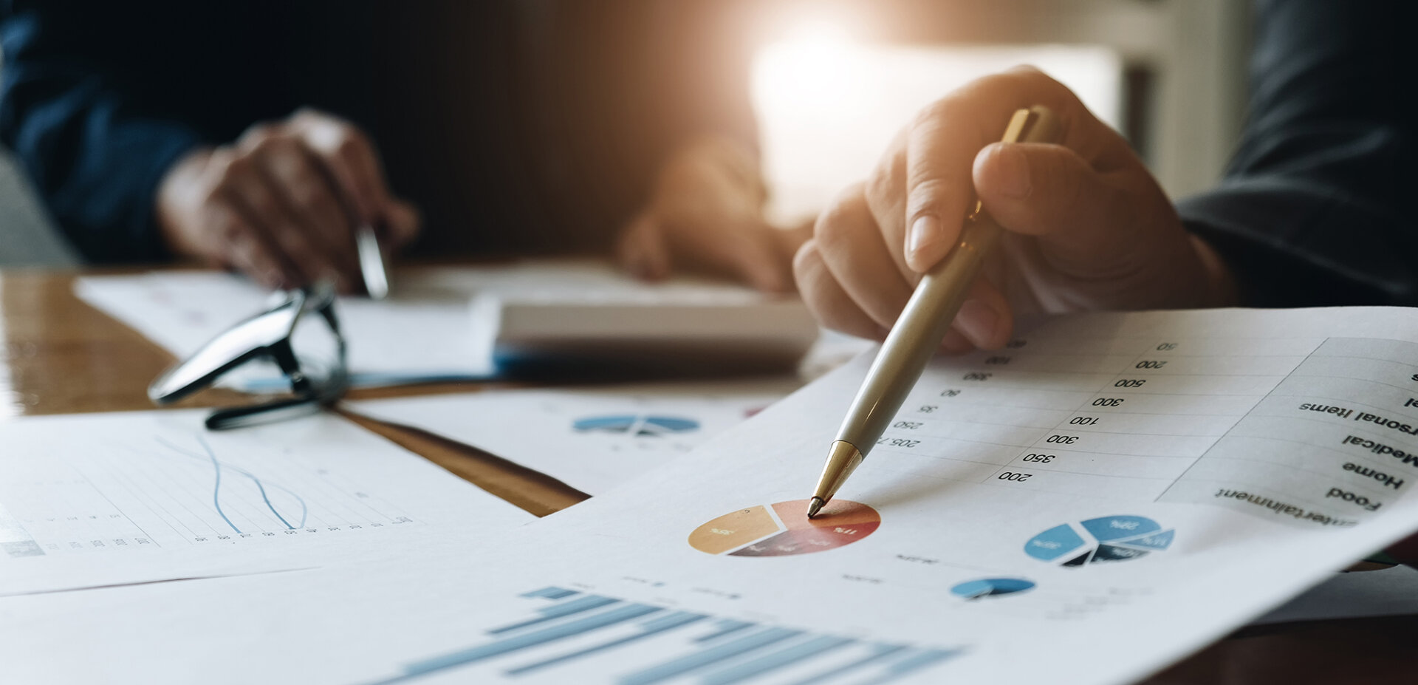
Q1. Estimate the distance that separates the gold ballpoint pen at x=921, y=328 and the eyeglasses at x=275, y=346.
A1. In the real scene, the gold ballpoint pen at x=921, y=328 and the eyeglasses at x=275, y=346 are separated by 10.1 inches, point to point.

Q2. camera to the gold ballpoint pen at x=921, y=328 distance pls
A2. Measured from the camera, the gold ballpoint pen at x=921, y=328 is 16.6 inches away.

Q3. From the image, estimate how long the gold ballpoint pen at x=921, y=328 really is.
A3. The longest side of the gold ballpoint pen at x=921, y=328 is approximately 5.5 inches.

